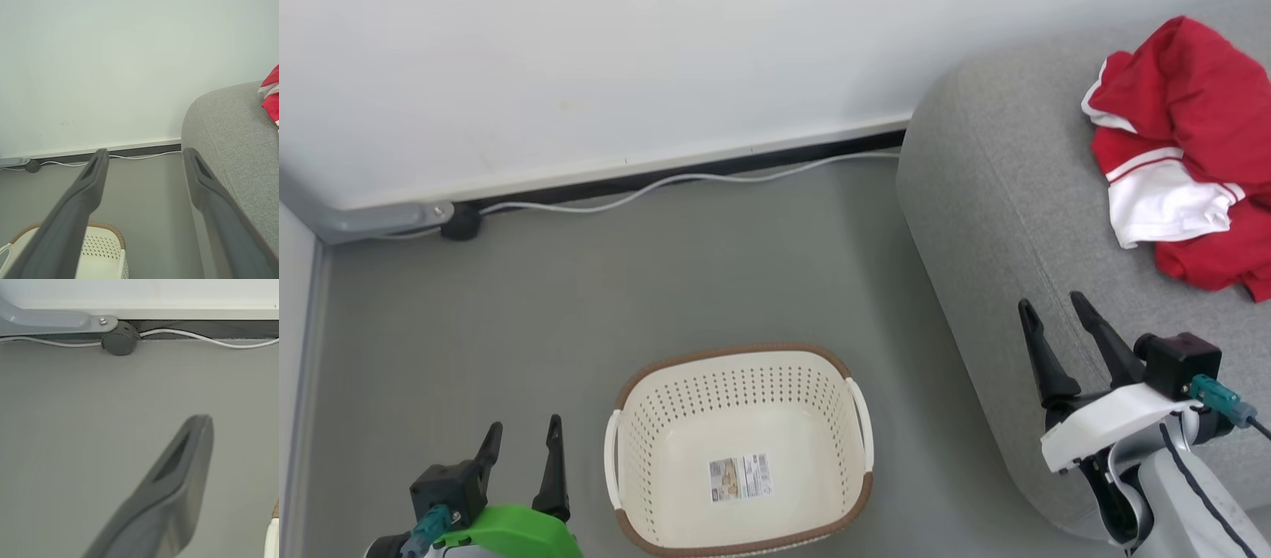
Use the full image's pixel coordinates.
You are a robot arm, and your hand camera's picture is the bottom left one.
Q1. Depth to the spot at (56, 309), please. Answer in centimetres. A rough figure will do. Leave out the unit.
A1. 75

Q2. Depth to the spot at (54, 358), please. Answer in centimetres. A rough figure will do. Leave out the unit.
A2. 73

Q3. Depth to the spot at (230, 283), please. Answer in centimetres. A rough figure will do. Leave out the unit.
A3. 66

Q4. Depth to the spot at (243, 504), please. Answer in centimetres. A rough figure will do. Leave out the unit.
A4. 51

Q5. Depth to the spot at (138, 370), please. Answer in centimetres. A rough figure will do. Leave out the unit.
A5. 69

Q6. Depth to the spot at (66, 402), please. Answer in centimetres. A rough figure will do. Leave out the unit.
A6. 66

